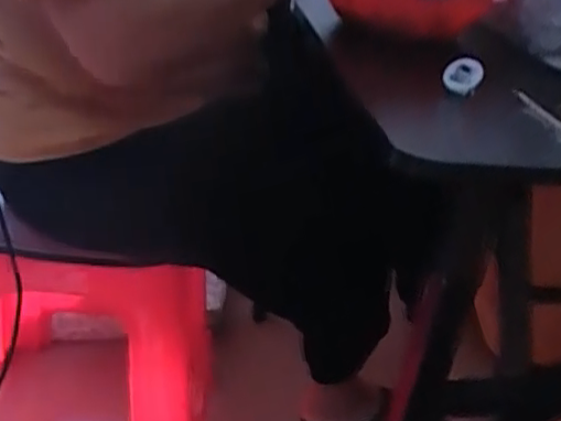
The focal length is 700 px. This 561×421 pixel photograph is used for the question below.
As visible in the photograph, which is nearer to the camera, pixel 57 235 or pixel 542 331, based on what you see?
pixel 57 235

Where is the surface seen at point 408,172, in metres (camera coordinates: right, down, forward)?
(0.093, -0.028, 0.509)

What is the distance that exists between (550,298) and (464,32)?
31.5 centimetres

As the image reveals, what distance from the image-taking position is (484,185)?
521 mm

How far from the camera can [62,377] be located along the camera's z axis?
1532mm

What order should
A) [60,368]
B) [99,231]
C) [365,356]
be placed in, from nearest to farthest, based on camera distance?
[99,231], [365,356], [60,368]

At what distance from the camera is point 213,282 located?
4.714 feet

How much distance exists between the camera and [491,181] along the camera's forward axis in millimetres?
511

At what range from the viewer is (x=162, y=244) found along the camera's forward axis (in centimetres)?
80.8

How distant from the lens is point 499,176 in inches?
19.80

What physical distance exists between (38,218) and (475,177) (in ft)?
1.61

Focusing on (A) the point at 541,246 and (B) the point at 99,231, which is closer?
(A) the point at 541,246

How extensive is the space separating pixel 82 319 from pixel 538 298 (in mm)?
901

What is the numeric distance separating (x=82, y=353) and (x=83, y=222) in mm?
765

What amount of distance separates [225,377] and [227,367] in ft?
0.08

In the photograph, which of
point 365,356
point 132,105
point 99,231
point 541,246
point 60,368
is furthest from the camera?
point 60,368

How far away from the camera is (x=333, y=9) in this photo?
93.4 cm

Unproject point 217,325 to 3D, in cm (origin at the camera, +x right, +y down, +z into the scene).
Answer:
(-13.0, 23.9, 145.8)

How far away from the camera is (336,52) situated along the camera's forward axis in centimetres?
75.3

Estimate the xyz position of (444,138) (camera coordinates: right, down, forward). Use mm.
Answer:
(175, -77, 743)

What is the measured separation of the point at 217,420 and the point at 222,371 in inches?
3.82

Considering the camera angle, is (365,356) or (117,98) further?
(365,356)

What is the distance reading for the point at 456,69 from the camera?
62.8cm
